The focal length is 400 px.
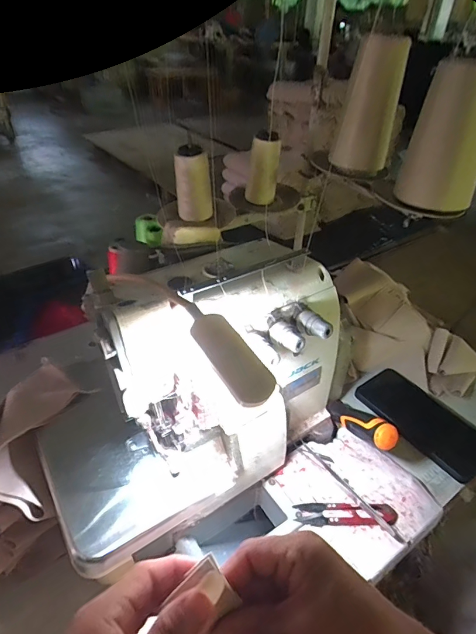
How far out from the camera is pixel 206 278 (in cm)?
38.3

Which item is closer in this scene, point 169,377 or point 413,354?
point 169,377

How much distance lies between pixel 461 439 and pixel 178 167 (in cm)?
54.1

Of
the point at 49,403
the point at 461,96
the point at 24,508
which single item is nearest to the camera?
the point at 24,508

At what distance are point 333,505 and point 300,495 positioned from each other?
0.04m

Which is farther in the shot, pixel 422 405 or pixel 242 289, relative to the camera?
pixel 422 405

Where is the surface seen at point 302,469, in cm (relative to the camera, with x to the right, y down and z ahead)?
(7.4, 17.6, 46.0)

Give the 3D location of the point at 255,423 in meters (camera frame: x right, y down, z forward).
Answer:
(0.018, 0.106, 0.397)

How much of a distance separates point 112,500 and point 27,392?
15.1 centimetres

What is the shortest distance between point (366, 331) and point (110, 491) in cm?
39.2

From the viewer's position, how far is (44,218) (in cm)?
244.9

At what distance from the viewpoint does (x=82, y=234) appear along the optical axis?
7.104 ft

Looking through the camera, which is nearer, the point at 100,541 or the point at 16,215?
the point at 100,541

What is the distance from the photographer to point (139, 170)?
2.41 metres

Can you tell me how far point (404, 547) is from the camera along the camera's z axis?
0.40 metres

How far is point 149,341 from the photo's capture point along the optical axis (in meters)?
0.31

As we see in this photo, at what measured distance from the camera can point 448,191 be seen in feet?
1.73

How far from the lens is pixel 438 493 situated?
44.8cm

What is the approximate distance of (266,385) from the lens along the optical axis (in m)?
0.27

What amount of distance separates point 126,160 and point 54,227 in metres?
0.62

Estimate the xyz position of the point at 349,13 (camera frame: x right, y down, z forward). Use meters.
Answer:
(0.153, -0.417, 0.545)

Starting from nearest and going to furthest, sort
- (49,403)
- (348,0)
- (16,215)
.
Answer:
1. (49,403)
2. (348,0)
3. (16,215)

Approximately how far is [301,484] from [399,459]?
0.420 feet
